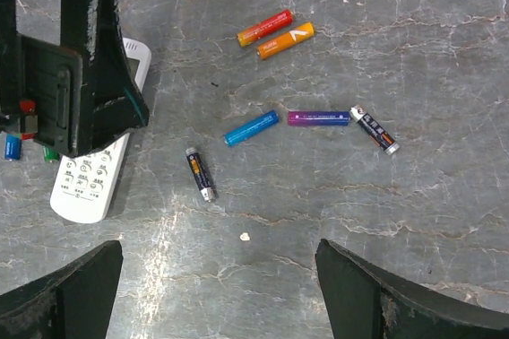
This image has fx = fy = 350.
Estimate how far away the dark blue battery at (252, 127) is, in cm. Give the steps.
True span ≈ 4.2 cm
Opposite edges: (225, 142), (277, 115)
Apparent span = √((277 − 225)² + (142 − 115)²) = 59 px
Depth = focal length × true span ÷ apparent span = 350 × 4.2 ÷ 59 = 24.9 cm
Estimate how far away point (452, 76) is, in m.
0.246
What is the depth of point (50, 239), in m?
0.287
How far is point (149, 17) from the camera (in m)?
0.286
